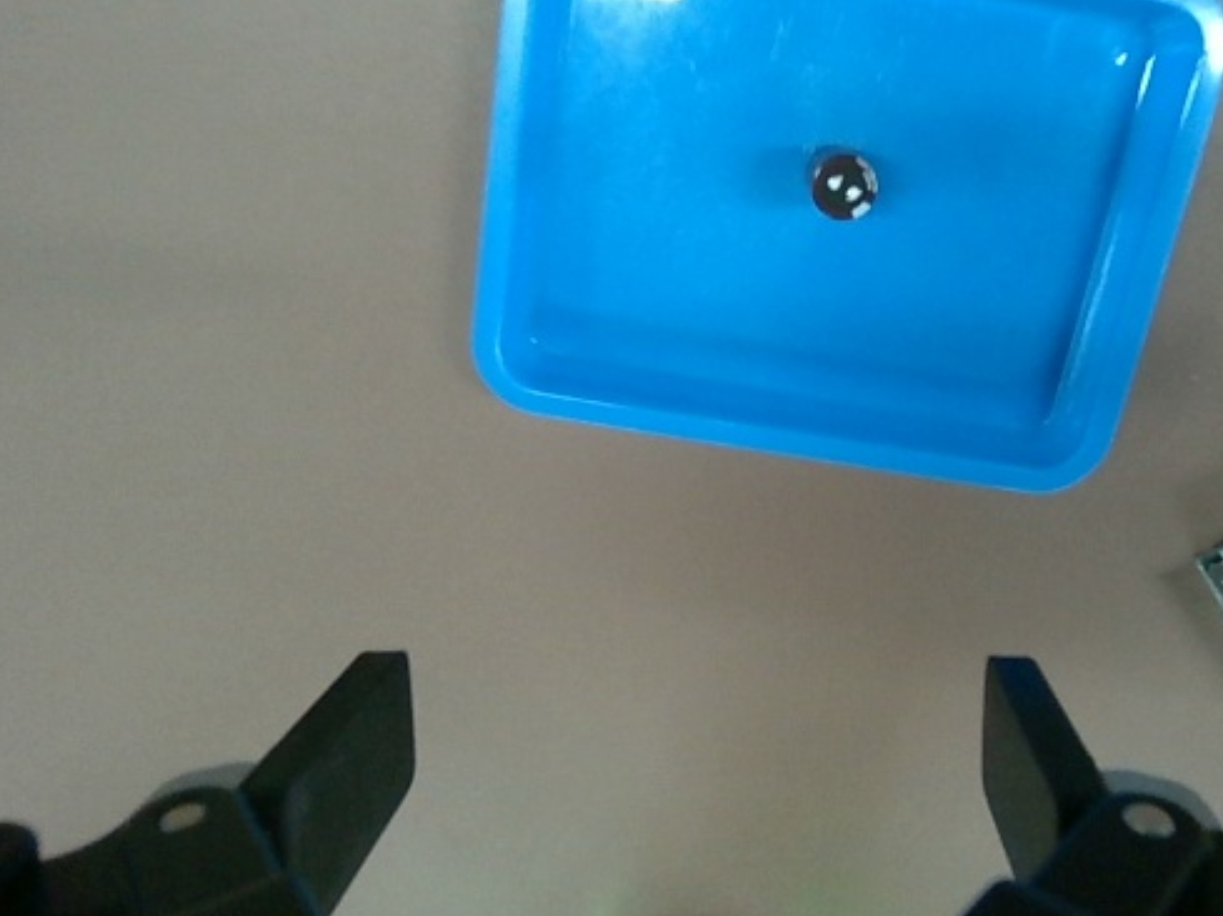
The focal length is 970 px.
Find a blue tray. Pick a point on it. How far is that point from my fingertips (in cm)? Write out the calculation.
Where the fingertips would meet: pixel (697, 708), depth ≈ 16.4 cm
Blue tray: pixel (714, 41), depth ≈ 46.7 cm
Forward = object depth - fingertip depth = 46.7 - 16.4 = 30.3 cm
Right of the fingertips ≈ -1.1 cm
Down from the fingertips ≈ -20.7 cm
Straight-line distance = √(forward² + right² + down²) = √(30.3² + (-1.1)² + (-20.7)²) = 36.7 cm
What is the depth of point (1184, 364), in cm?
52.6
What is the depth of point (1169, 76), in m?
0.46
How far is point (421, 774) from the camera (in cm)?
60.0
